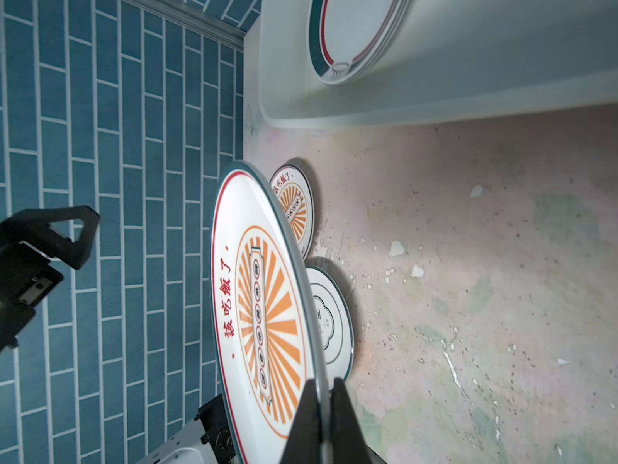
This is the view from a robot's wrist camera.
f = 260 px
1. How do the surface at (173,85) and the surface at (547,190) compare, which is closer to the camera?
(A) the surface at (173,85) (B) the surface at (547,190)
(B)
2. How far is the surface at (358,428) from me, looking through this camera?
(A) 69 millimetres (B) 123 millimetres
(A)
3. Estimate the camera's range to the surface at (134,371).
(A) 2723 millimetres (B) 1012 millimetres (C) 1660 millimetres (D) 617 millimetres
(D)
4. At what distance from the camera does the surface at (98,377) appear?
(A) 1078 millimetres (B) 2009 millimetres (C) 311 millimetres (D) 579 millimetres
(D)
5. Range to the surface at (84,404)?
(A) 567 millimetres (B) 240 millimetres (C) 157 millimetres (D) 369 millimetres
(A)
6. Distance from camera to the surface at (142,333): does it exceed 900 millimetres?
(A) No (B) Yes
(A)
